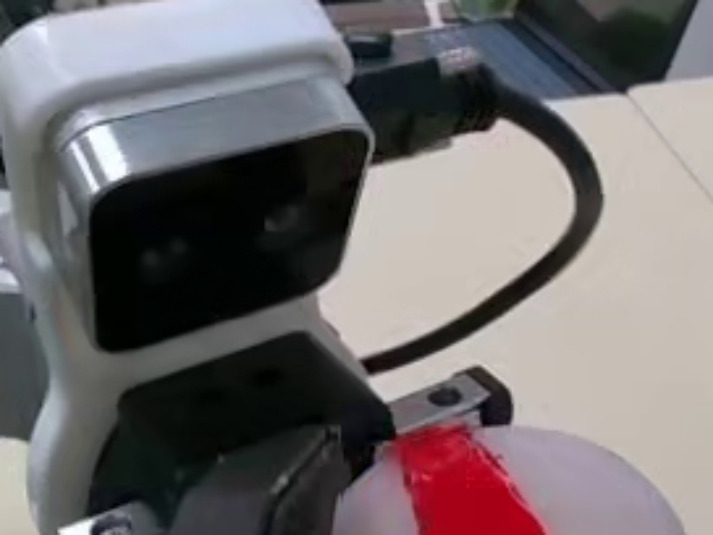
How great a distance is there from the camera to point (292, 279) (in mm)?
162

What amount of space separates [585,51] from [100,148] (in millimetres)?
977

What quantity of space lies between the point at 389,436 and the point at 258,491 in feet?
0.232

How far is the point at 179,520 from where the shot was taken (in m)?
0.079

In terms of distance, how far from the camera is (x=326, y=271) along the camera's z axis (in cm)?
16.4

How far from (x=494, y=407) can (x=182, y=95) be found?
0.076 m

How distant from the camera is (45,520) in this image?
0.178 metres

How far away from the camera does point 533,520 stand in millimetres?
105

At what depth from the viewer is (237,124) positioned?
5.23 inches

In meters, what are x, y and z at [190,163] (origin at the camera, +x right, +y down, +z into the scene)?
(-0.020, -0.012, 0.128)

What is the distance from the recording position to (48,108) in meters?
0.130

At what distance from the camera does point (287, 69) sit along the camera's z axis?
5.50 inches

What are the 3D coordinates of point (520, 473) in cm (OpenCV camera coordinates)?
(1.8, 2.3, 11.3)

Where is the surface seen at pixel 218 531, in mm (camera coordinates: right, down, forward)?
(-10, 19, 76)

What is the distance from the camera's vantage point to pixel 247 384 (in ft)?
0.539
